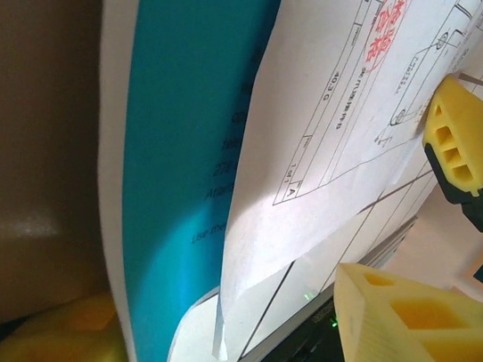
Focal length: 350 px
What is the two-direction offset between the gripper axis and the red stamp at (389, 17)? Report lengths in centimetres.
It's 4.1 centimetres right and 6.1 centimetres up in the gripper's frame.
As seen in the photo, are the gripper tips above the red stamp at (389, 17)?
No.
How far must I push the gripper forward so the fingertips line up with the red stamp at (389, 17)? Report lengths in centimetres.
The red stamp at (389, 17) is 4.6 centimetres ahead.
